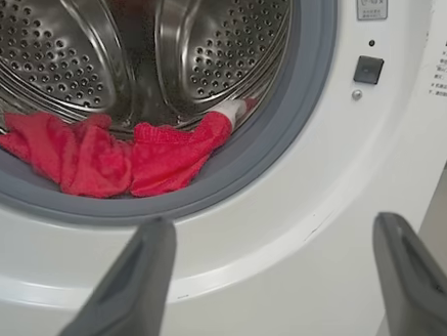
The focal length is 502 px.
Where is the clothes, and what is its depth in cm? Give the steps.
Pixel: (116, 153)
Edge pixels: (16, 156), (214, 152)
Apparent size = √((214 - 16)² + (156 - 152)²) = 198 px
True size ≈ 16.7 cm
Depth = focal length × true size / apparent size = 502 × 16.7 / 198 = 42.3 cm
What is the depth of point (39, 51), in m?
0.691
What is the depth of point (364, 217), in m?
0.463
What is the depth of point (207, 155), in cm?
45.3
